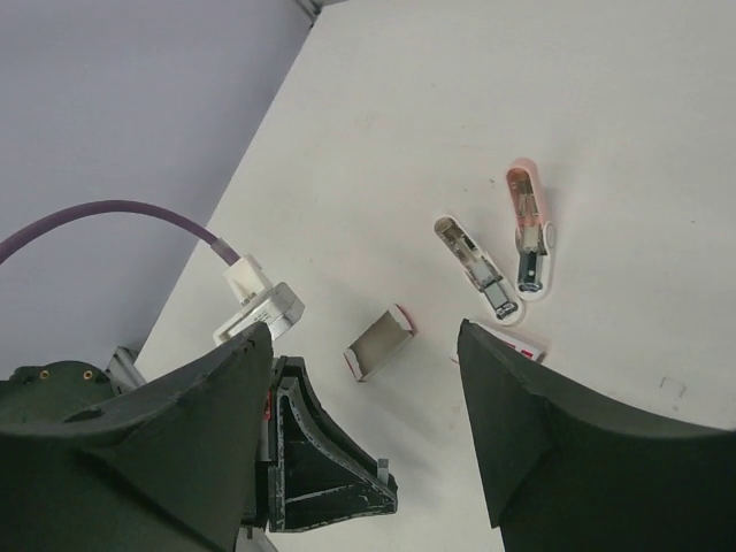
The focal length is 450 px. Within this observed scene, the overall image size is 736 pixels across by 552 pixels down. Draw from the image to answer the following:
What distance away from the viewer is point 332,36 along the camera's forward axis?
0.732m

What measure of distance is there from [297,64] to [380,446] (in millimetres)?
654

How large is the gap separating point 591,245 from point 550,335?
0.079 metres

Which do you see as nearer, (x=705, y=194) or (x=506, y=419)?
(x=506, y=419)

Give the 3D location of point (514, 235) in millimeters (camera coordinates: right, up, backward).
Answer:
(128, 39, -397)

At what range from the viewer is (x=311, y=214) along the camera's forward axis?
0.588 m

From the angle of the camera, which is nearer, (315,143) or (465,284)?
(465,284)

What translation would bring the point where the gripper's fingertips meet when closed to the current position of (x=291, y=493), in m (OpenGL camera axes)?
(-0.049, -0.120, -0.136)

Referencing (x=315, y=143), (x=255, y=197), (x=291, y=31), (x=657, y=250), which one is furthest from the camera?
(x=291, y=31)

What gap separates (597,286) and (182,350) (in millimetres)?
559

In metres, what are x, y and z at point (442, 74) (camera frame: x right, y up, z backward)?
(0.087, 0.246, -0.534)

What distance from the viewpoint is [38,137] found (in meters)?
0.641

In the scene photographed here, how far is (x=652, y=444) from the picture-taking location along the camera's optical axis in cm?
4.9

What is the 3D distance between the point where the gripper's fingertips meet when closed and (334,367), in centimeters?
32.7

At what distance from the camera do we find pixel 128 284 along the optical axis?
2.575ft

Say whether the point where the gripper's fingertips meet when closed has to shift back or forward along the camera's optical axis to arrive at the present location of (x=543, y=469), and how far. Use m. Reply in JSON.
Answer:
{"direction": "back", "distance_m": 0.070}

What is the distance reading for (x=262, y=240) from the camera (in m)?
0.632

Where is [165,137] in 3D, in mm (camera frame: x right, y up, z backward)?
(-350, 242, -759)

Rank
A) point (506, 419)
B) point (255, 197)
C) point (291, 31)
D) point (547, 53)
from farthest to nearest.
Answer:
point (291, 31)
point (255, 197)
point (547, 53)
point (506, 419)

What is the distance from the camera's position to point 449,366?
0.388 metres

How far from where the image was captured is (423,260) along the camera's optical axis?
0.447m

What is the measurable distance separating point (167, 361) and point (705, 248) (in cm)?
66.3

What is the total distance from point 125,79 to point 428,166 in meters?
0.526

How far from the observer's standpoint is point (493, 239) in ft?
1.336

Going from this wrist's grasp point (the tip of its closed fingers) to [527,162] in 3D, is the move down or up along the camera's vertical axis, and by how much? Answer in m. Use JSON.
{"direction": "up", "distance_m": 0.106}

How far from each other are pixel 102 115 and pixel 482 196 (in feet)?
1.992

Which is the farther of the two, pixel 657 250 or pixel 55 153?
pixel 55 153
